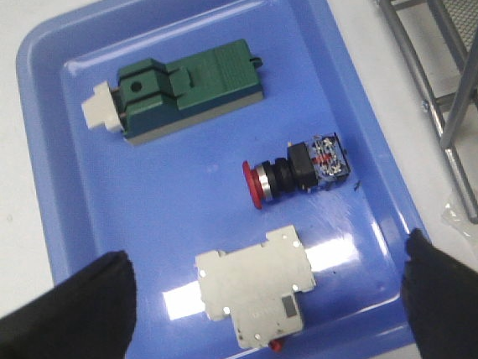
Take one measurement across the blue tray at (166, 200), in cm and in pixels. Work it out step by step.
Real size: about 26.1 cm
Edges: (48, 243), (379, 129)
Size in the image = sqrt((379 - 48)^2 + (243 - 129)^2) = 350 px
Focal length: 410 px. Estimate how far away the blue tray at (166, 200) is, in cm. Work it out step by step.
Depth = focal length * real size / size in the image = 410 * 26.1 / 350 = 30.6 cm
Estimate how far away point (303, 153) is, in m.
0.300
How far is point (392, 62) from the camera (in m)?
0.350
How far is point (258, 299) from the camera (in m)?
0.275
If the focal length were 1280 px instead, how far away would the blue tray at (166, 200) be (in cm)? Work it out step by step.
Depth = focal length * real size / size in the image = 1280 * 26.1 / 350 = 95.5 cm
